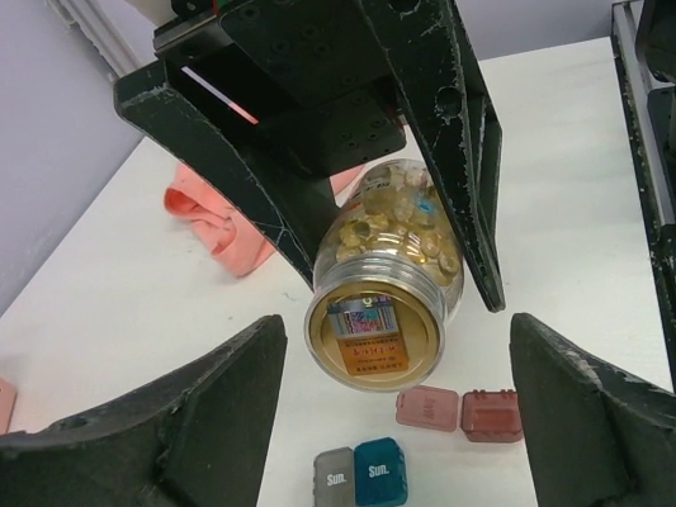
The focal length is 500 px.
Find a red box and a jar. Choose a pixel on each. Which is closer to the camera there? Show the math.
Red box: pixel (490, 418), depth ≈ 30.3 cm
Jar: pixel (388, 270), depth ≈ 13.5 cm
Comparison: 13.5 < 30.3
Closer to the camera: jar
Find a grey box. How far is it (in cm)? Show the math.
Location: (335, 483)
Edge pixels: (313, 486), (355, 481)
Size in pixels = √((355 − 313)² + (486 − 481)²) = 42 px
Real size ≈ 2.7 cm
Distance from the camera = focal length × real size ÷ size in pixels = 500 × 2.7 ÷ 42 = 32.1 cm
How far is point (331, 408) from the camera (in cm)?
36.7
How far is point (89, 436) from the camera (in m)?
0.063
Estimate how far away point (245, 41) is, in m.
0.139
